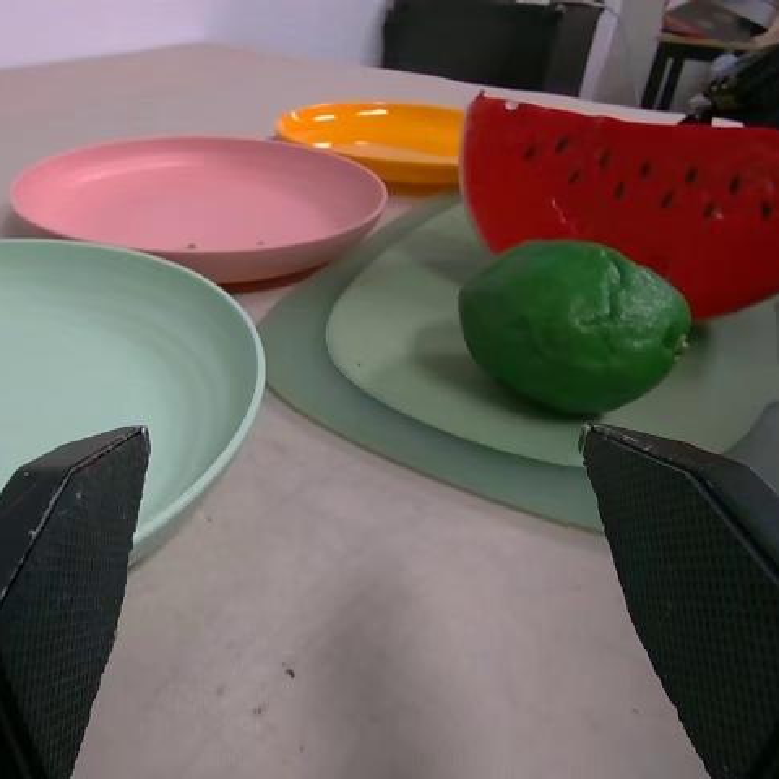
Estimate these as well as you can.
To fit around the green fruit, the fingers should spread 60 millimetres.
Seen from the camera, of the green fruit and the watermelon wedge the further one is the watermelon wedge.
